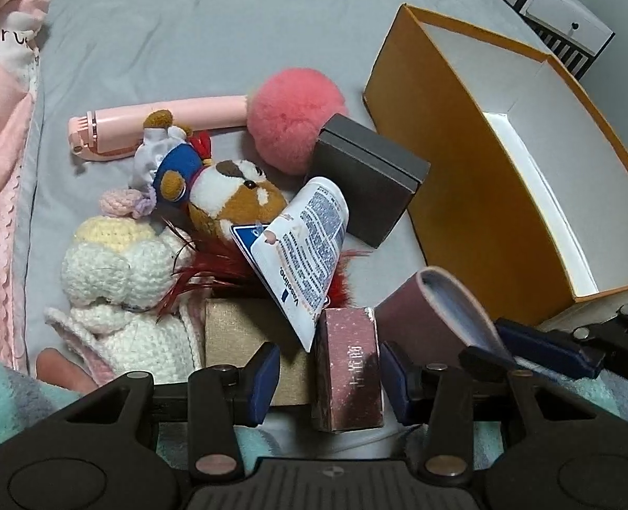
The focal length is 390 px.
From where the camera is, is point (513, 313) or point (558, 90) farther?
point (558, 90)

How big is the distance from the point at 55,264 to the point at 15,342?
64 millimetres

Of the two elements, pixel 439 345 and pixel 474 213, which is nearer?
pixel 439 345

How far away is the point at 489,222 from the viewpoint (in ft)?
0.77

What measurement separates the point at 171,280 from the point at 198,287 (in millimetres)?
21

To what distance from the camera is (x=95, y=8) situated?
401 mm

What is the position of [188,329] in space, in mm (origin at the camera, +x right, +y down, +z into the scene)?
(-71, 42, 211)

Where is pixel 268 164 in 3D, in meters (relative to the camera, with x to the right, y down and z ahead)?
(-0.038, -0.075, 0.316)

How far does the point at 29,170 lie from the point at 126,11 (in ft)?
1.00

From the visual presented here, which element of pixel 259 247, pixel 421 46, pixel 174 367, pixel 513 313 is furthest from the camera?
pixel 421 46

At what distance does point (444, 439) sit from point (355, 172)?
0.680 feet

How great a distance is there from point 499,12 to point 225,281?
1.09 meters

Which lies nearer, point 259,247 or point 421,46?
point 259,247

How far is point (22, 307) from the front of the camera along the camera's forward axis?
0.21 metres

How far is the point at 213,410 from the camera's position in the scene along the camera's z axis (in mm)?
80

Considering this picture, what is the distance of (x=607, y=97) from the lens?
1.16 m

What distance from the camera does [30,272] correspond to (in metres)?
0.22

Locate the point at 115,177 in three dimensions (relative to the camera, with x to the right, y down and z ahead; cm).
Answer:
(-15.7, -6.1, 27.7)

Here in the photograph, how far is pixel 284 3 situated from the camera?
49.8cm

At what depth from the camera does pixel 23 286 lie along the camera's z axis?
21.2 centimetres

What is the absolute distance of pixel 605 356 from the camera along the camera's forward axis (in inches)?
5.07

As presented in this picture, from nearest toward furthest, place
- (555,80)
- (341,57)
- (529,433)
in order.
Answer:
1. (529,433)
2. (555,80)
3. (341,57)

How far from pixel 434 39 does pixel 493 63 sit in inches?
3.05
